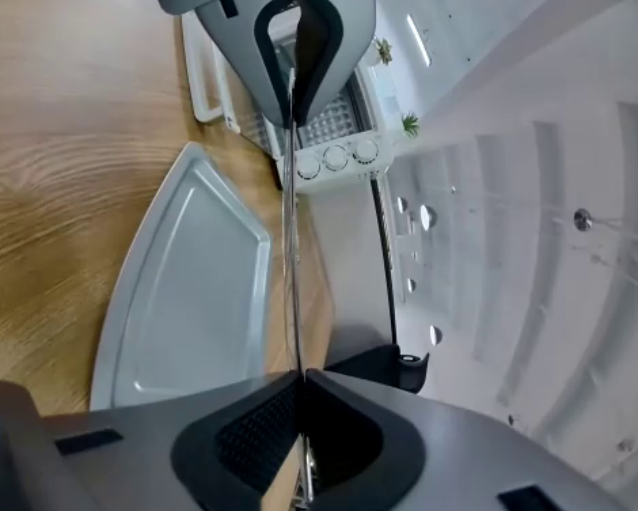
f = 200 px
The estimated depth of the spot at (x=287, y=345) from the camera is 37.3 cm.
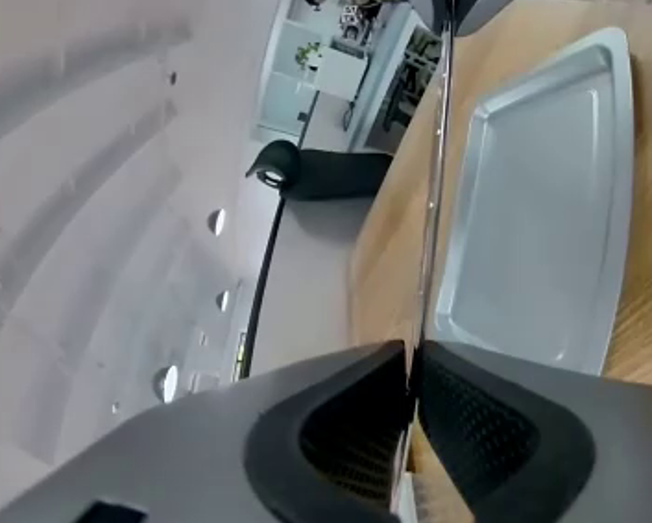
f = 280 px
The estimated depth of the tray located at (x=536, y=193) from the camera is 18.7 cm.
